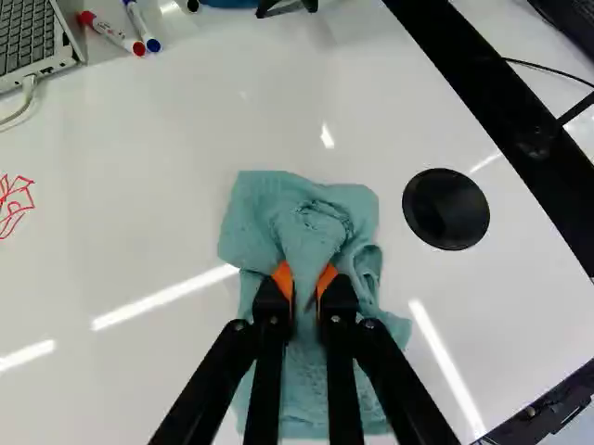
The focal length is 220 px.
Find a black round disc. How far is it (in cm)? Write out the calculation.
Location: (446, 209)
Opposite edges: (413, 177), (478, 241)
Apparent size = √((478 - 413)² + (241 - 177)²) = 91 px
Actual size ≈ 9.1 cm
Depth = focal length · actual size / apparent size = 220 · 9.1 / 91 = 22.0 cm
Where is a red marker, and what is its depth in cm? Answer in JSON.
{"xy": [111, 32], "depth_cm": 27.1}
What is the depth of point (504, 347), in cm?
19.7
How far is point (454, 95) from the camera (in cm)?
26.8
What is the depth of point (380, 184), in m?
0.236
